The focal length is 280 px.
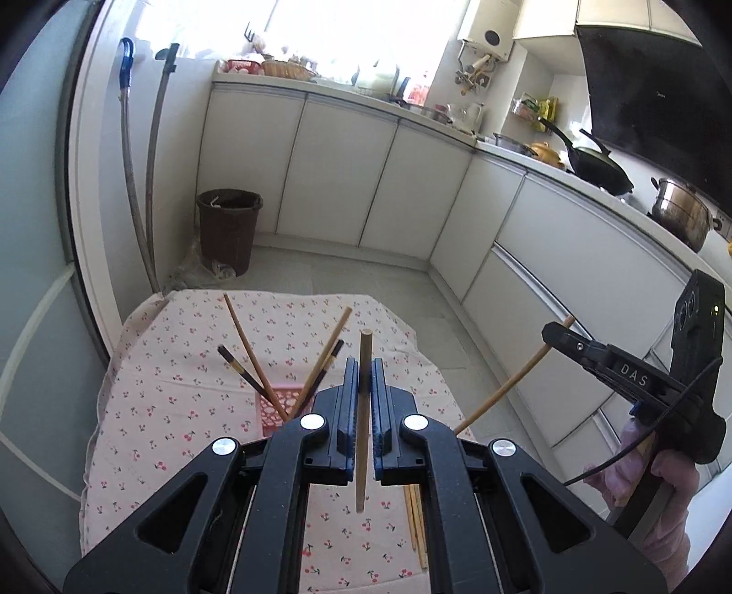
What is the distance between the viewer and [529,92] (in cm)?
114.6

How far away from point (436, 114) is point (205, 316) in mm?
1344

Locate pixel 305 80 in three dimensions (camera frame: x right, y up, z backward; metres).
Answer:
(-0.262, 0.945, -0.934)

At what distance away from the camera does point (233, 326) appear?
0.49 meters

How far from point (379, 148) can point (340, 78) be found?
0.71 m

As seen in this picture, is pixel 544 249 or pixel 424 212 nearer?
pixel 544 249

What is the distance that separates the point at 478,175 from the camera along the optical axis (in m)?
1.13

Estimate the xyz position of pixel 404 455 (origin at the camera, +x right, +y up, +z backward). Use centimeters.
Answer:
(1.1, -4.4, -7.0)

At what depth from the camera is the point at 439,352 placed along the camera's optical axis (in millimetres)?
1031

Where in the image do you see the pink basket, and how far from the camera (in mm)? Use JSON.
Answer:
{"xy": [279, 407], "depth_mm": 304}

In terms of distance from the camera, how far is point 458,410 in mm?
486

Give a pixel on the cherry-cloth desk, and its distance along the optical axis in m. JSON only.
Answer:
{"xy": [151, 411], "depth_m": 0.298}

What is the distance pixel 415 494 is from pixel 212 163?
1267 millimetres

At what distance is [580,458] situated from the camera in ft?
1.73

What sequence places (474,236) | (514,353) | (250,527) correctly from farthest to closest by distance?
(474,236) → (514,353) → (250,527)

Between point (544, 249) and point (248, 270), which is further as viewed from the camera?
point (248, 270)

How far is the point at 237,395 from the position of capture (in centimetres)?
38.3

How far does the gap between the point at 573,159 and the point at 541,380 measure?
873mm

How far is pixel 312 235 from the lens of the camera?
1.27 metres
